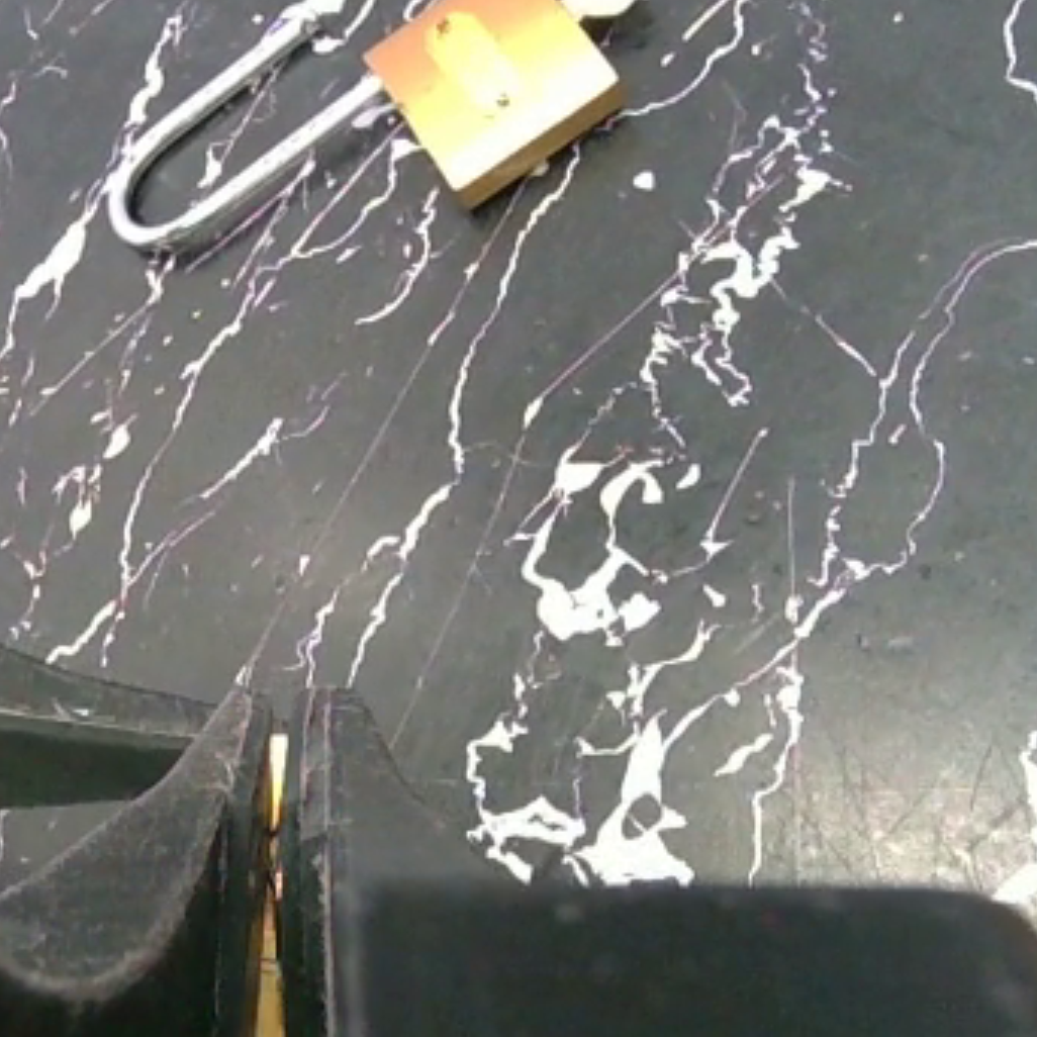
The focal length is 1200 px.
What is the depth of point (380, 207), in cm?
30.3
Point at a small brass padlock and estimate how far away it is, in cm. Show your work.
Pixel: (492, 77)
Endpoints: (416, 133), (577, 19)
Span in the image = √((577 - 416)² + (133 - 19)²) = 197 px
Physical span ≈ 4.5 cm
Depth = focal length · physical span / span in the image = 1200 · 4.5 / 197 = 27.4 cm
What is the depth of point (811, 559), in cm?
23.2
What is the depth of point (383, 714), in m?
0.259
